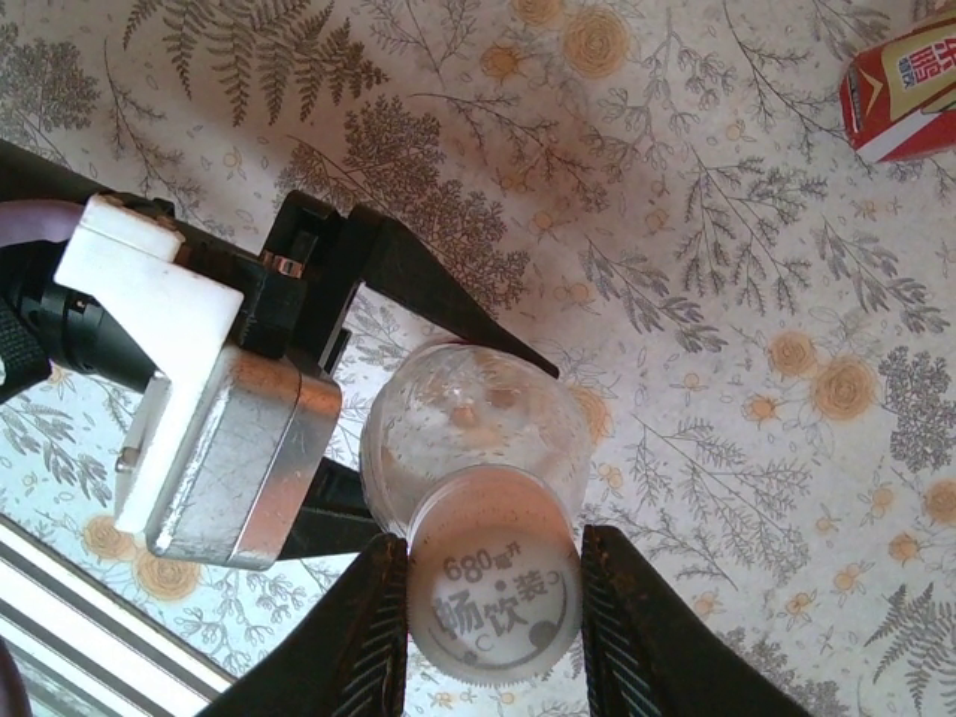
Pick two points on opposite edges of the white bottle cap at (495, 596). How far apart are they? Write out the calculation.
Physical size ≈ 3.6 cm
Edges: (495, 466), (495, 684)
Size in the image = 684 − 466 = 218 px
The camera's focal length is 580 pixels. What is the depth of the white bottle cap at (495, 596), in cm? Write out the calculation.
Distance from the camera = focal length × physical size / size in the image = 580 × 3.6 / 218 = 9.6 cm
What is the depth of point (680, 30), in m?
0.331
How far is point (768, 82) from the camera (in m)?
0.337
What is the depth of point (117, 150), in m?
0.325
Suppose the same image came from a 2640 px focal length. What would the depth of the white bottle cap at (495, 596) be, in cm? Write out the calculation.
Distance from the camera = focal length × physical size / size in the image = 2640 × 3.6 / 218 = 43.6 cm
